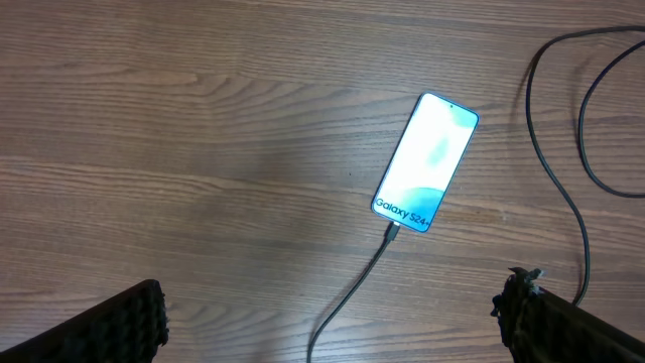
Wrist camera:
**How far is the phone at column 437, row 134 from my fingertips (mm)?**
337 millimeters

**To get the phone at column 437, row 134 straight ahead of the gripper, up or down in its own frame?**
down

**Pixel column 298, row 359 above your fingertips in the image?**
no

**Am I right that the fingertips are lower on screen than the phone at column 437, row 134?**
yes

